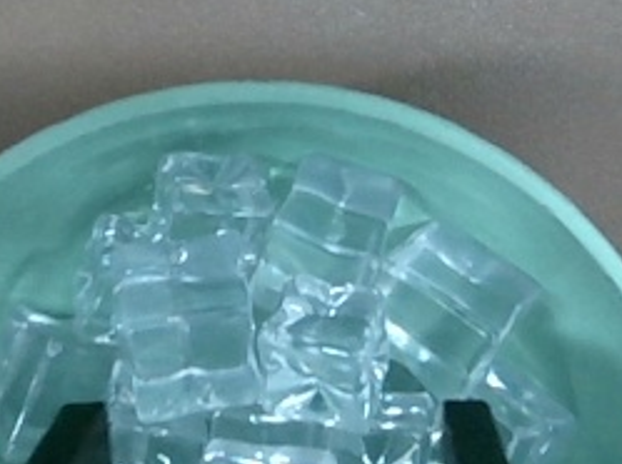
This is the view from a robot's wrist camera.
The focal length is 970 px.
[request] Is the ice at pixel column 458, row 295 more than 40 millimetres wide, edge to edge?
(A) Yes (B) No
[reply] B
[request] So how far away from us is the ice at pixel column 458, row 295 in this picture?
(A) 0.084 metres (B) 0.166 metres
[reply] B
